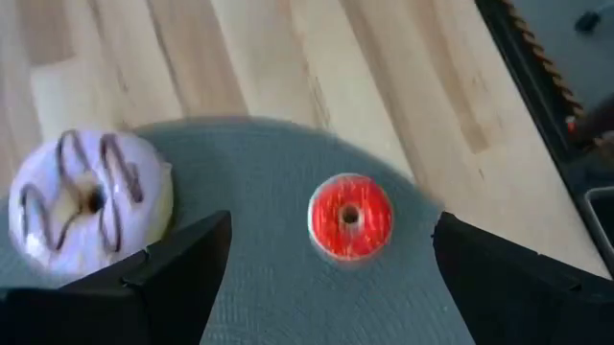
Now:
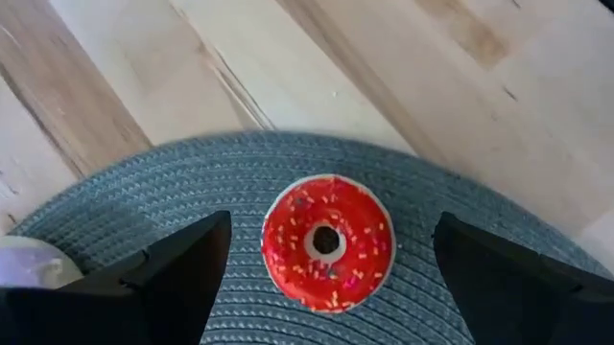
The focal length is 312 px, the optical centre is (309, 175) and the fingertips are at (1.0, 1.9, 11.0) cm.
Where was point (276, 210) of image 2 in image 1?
[325, 187]
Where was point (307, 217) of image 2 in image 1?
[343, 197]
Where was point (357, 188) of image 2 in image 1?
[379, 189]
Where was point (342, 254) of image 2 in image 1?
[359, 225]
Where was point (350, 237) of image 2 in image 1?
[368, 216]
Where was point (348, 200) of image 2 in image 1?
[371, 195]
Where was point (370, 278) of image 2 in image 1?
[374, 242]
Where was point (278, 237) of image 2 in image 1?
[326, 202]
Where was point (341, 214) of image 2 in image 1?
[364, 201]
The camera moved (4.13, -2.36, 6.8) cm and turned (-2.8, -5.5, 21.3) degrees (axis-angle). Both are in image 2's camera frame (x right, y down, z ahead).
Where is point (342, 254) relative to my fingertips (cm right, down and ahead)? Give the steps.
In image 1: (359, 225)
Lens distortion: small
Without the rotation = (359, 225) rotated by (2.8, 5.5, -21.3) degrees = (402, 183)
Shift in y = 183 − 254 = -71 px
Pixels from centre = 183 − 175 = 8 px
Depth = (focal length × move down − pixels from centre × move ahead) ÷ shift = (312 × (-2.36) − 8 × 6.8) ÷ (-71) = (-736.32 − 54.4) ÷ (-71) = -790.72 ÷ (-71) = 11.1 cm
Right of the camera = (x − centre x) × depth ÷ focal length = (342 − 309) × 11.1 ÷ 312 = 1.2 cm
Down from the camera = (y − centre y) × depth ÷ focal length = (254 − 175) × 11.1 ÷ 312 = 2.8 cm
Offset = (right, down, depth) − fingertips = (1.2, 2.8, 11.1) − (1.0, 1.9, 11.0) = (0.2, 0.9, 0.1) cm
Between the fingers? yes
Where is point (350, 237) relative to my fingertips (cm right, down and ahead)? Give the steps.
In image 1: (368, 216)
Lens distortion: small
Without the rotation = (368, 216) rotated by (2.8, 5.5, -21.3) degrees = (407, 171)
Shift in y = 171 − 237 = -66 px
Pixels from centre = 171 − 175 = -4 px
Depth = (focal length × move down − pixels from centre × move ahead) ÷ shift = (312 × (-2.36) − (-4) × 6.8) ÷ (-66) = (-736.32 − (-27.2)) ÷ (-66) = -709.12 ÷ (-66) = 10.7 cm
Right of the camera = (x − centre x) × depth ÷ focal length = (350 − 309) × 10.7 ÷ 312 = 1.4 cm
Down from the camera = (y − centre y) × depth ÷ focal length = (237 − 175) × 10.7 ÷ 312 = 2.1 cm
Offset = (right, down, depth) − fingertips = (1.4, 2.1, 10.7) − (1.0, 1.9, 11.0) = (0.4, 0.2, -0.3) cm
Between the fingers? yes
